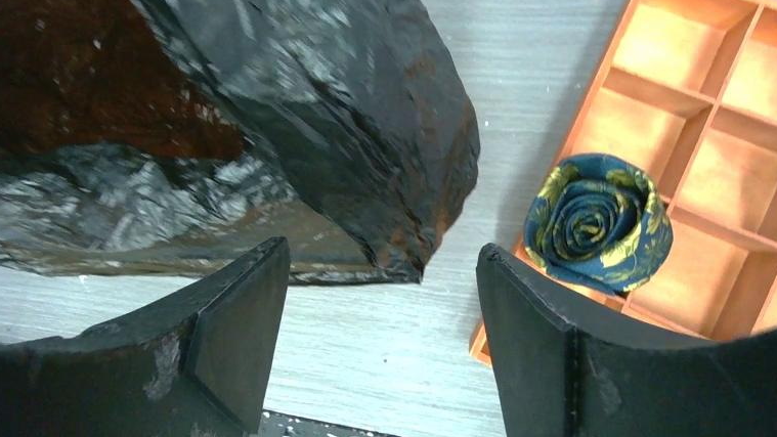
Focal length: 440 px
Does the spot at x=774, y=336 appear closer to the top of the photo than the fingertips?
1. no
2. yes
1.
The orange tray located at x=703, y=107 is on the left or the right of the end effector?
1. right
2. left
1.
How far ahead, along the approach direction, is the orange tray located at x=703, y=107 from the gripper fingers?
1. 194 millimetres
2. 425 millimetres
1.
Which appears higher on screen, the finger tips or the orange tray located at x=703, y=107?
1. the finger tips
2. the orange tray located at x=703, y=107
2.
